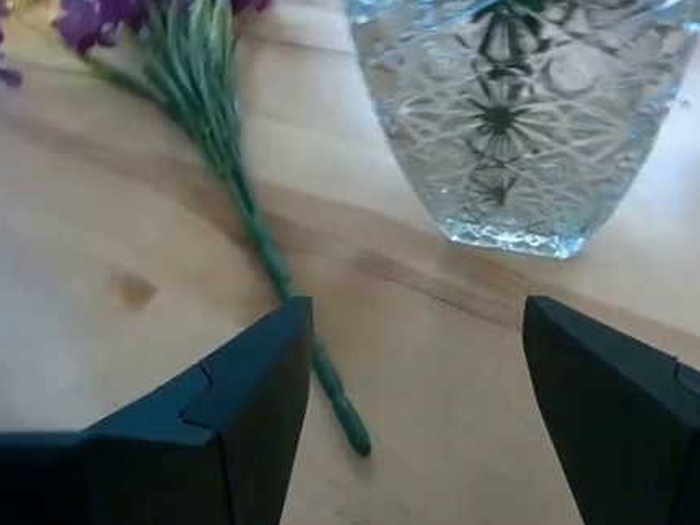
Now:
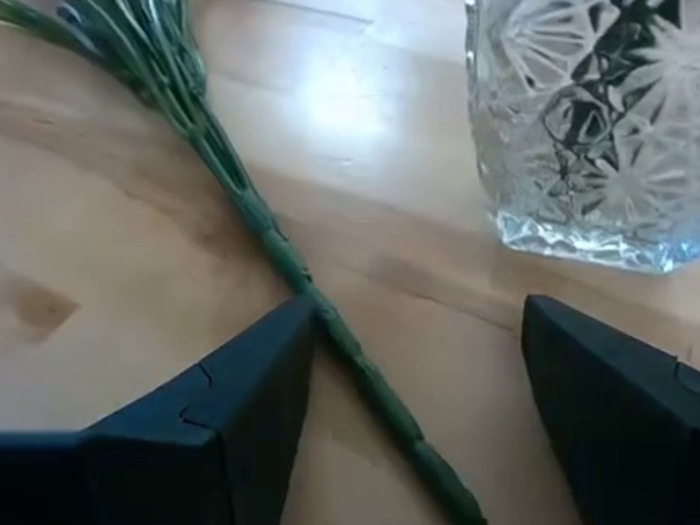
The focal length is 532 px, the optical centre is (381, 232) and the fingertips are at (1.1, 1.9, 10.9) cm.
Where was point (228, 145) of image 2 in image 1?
[245, 180]
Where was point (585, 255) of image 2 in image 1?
[505, 245]
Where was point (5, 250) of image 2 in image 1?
[112, 253]
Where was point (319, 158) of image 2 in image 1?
[327, 178]
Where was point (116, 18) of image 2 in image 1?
[177, 83]
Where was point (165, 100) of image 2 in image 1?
[204, 147]
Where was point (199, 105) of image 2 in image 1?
[229, 149]
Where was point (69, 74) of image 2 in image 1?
[151, 121]
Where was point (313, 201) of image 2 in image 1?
[318, 210]
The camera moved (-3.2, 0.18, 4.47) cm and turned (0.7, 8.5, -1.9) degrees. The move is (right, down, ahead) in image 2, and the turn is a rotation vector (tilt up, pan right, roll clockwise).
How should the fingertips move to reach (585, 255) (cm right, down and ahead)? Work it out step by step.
In image 1: (505, 245)
Lens distortion: small
Corrected for the turn = (505, 245) rotated by (-0.7, -8.5, 1.9) degrees = (423, 254)
Shift in x = 423 - 585 = -162 px
Pixels from centre = 423 - 381 = 42 px
Depth = (focal length · move right - pixels from centre · move ahead) / shift = (532 · (-3.2) - 42 · 4.47) / (-162) = (-1702.4 - 187.74) / (-162) = -1890.14 / (-162) = 11.7 cm
Right of the camera = (x - centre x) · depth / focal length = (585 - 381) · 11.7 / 532 = 4.5 cm
Down from the camera = (y - centre y) · depth / focal length = (255 - 232) · 11.7 / 532 = 0.5 cm
From the fingertips = (right, down, depth) - fingertips = (4.5, 0.5, 11.7) - (1.1, 1.9, 10.9) = (3.4, -1.4, 0.8) cm
If I closed now, would that point be between the fingertips? maybe
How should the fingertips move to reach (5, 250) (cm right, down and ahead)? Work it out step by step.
In image 1: (112, 253)
Lens distortion: small
Corrected for the turn = (112, 253) rotated by (-0.7, -8.5, 1.9) degrees = (3, 251)
Shift in x = 3 - 5 = -2 px, too small to triangulate
Depth by eye ≈ 13.0 cm
Right of the camera = (x - centre x) · depth / focal length = (5 - 381) · 13.0 / 532 = -9.2 cm
Down from the camera = (y - centre y) · depth / focal length = (250 - 232) · 13.0 / 532 = 0.4 cm
From the fingertips = (right, down, depth) - fingertips = (-9.2, 0.4, 13.0) - (1.1, 1.9, 10.9) = (-10.3, -1.5, 2.1) cm
If I closed now, would that point be between the fingertips? no
